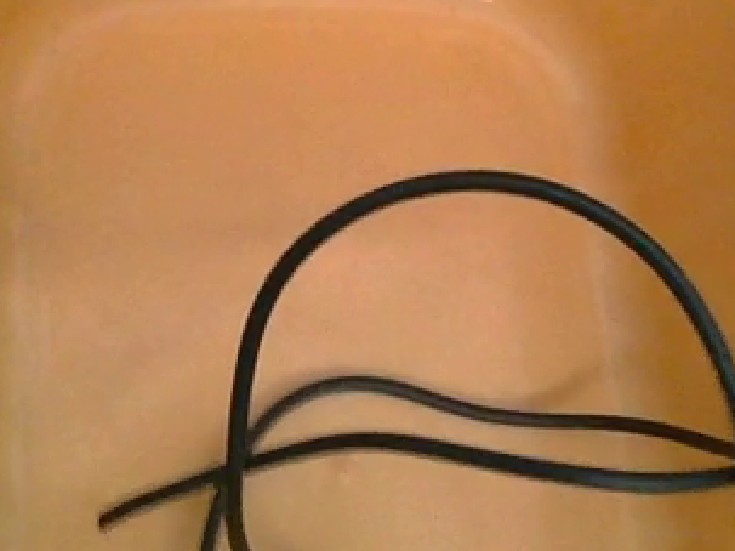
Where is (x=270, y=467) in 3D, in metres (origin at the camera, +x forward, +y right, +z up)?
(0.196, -0.020, -0.039)

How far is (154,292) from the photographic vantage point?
7.72 inches

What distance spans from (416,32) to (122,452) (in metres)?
0.112

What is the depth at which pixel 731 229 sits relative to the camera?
190 millimetres

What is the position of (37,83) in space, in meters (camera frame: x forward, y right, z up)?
(0.194, -0.068, 0.040)

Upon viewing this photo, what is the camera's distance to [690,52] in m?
0.197

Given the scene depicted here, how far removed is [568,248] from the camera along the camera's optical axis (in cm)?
21.9

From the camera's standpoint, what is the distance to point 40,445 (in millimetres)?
185

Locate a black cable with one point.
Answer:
[476, 185]

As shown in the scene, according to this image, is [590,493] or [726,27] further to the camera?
[590,493]

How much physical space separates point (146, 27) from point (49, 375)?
0.076m

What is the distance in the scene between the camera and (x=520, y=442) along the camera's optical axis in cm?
20.9

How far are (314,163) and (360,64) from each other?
1.03 inches

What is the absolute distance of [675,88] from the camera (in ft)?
0.666

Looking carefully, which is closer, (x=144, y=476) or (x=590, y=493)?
(x=144, y=476)

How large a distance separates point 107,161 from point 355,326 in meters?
0.063

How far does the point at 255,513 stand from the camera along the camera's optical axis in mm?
194

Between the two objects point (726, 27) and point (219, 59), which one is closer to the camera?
point (726, 27)
